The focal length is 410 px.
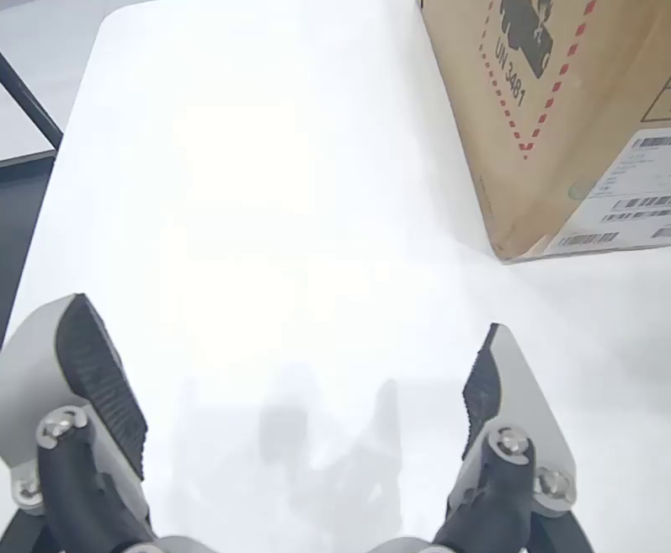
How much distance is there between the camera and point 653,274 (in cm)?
25.5

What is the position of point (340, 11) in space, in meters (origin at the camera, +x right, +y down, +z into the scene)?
(0.004, -0.254, 0.400)

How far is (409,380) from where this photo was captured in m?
0.227

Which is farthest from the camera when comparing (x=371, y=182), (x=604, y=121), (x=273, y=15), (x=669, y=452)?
(x=273, y=15)

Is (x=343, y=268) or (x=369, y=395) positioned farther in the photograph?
(x=343, y=268)

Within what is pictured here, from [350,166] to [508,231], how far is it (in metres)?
0.121

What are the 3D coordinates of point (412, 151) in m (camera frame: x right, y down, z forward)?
(0.056, -0.092, 0.311)

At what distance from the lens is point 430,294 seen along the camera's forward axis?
0.832ft

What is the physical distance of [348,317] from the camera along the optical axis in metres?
0.248

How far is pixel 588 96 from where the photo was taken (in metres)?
0.171

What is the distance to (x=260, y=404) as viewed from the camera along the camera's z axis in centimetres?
22.1

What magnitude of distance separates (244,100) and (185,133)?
58mm

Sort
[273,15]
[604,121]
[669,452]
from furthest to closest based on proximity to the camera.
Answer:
[273,15] > [669,452] > [604,121]

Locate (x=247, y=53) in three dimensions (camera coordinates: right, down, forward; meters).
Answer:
(-0.082, -0.208, 0.380)

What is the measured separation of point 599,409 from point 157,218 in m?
0.303

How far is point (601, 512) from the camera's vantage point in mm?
191

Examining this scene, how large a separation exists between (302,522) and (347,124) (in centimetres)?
28.0

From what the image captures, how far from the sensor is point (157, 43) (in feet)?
1.305

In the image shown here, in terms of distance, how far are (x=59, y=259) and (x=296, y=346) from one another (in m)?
0.194

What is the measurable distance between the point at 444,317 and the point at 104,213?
0.260 metres

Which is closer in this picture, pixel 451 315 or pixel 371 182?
pixel 451 315

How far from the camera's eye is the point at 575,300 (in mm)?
248

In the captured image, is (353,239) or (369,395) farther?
(353,239)
